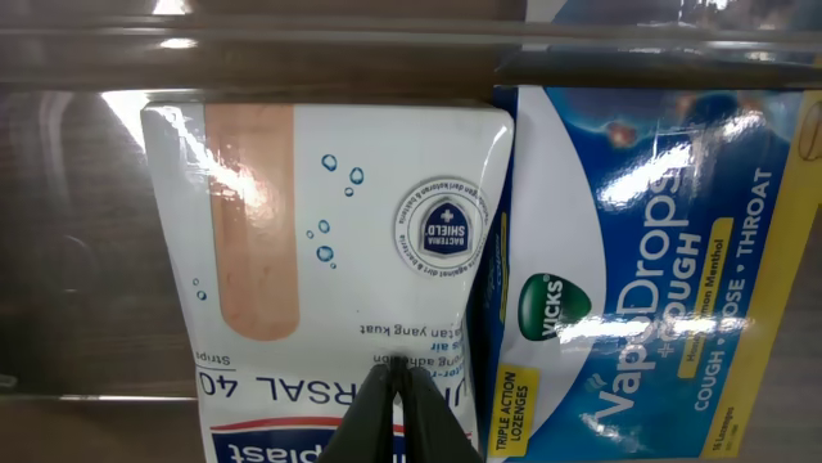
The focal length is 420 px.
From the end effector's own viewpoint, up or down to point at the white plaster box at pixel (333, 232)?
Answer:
Up
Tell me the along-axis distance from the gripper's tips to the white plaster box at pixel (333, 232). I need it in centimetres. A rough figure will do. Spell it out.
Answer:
One centimetre
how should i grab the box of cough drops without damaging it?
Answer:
grip it gently by its sides, don't squeeze hard
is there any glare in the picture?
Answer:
yes, bright reflections on the shiny surfaces
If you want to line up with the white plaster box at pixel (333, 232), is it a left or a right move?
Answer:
Left
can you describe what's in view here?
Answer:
two packages sit side by side on a dark brownish surface, with shiny clear plastic around them. the left one is a white pack of plasters seen upside down, and the right one is a blue, white and yellow vicks vapodrops box turned sideways. a dark gripper tip pokes in from the bottom edge.
